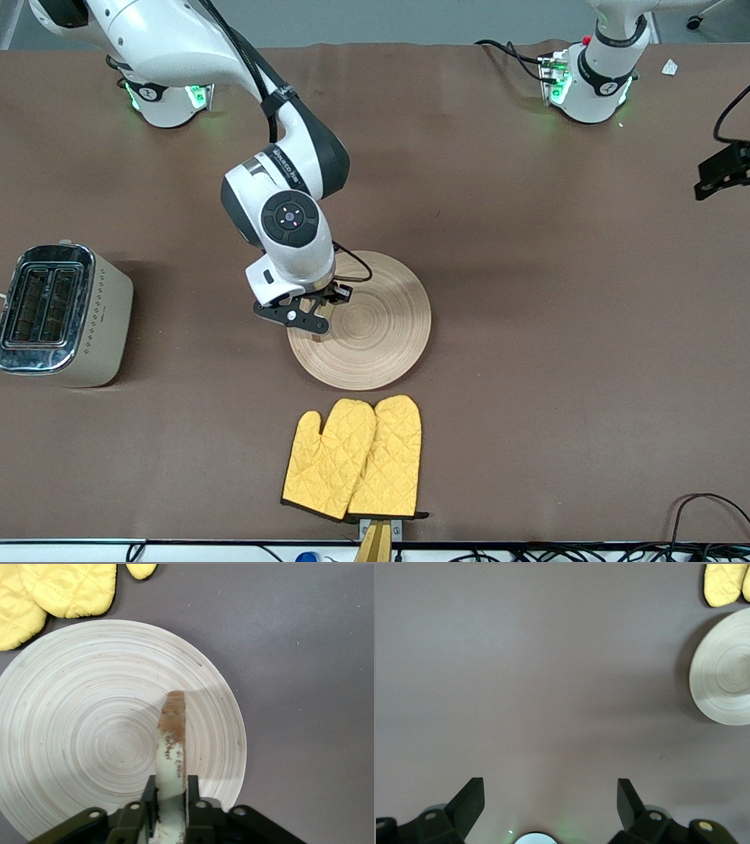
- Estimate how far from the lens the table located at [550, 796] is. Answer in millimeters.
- 681 millimetres
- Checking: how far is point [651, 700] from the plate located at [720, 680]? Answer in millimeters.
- 184 millimetres
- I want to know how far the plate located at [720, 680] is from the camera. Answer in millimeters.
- 595 millimetres
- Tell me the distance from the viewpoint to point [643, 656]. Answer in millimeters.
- 591 millimetres
